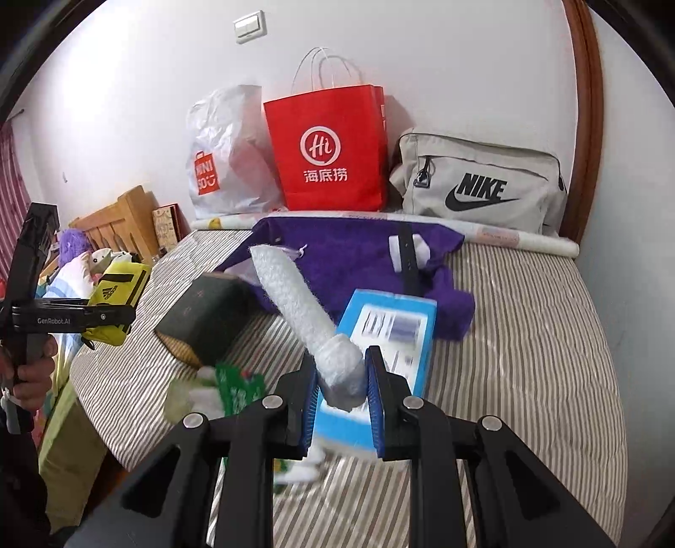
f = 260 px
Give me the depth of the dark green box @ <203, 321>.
26.3 centimeters
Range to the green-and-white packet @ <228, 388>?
22.1 centimeters
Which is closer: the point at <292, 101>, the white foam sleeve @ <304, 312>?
the white foam sleeve @ <304, 312>
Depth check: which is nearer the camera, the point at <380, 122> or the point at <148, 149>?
the point at <380, 122>
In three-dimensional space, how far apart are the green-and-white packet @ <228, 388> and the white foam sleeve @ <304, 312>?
16.7 centimeters
